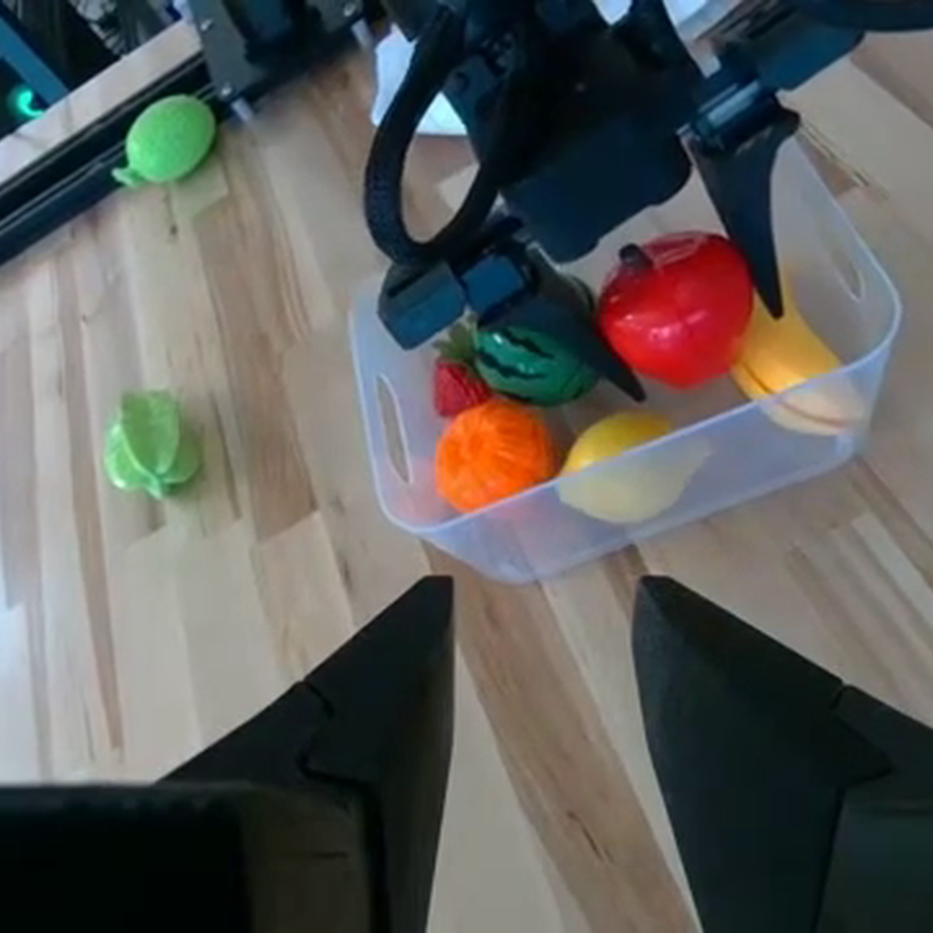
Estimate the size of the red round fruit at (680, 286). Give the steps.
True size ≈ 5.7 cm
Edge pixels: (657, 380), (694, 231)
Size in the image = sqrt((694 - 657)^2 + (380 - 231)^2) = 154 px
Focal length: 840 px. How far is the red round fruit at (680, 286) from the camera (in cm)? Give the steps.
Distance = focal length * true size / size in the image = 840 * 5.7 / 154 = 31.1 cm
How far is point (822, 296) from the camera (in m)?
0.368
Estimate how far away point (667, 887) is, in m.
0.292
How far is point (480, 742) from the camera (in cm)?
34.1
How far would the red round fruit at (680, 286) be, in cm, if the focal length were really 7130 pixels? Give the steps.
Distance = focal length * true size / size in the image = 7130 * 5.7 / 154 = 263.9 cm
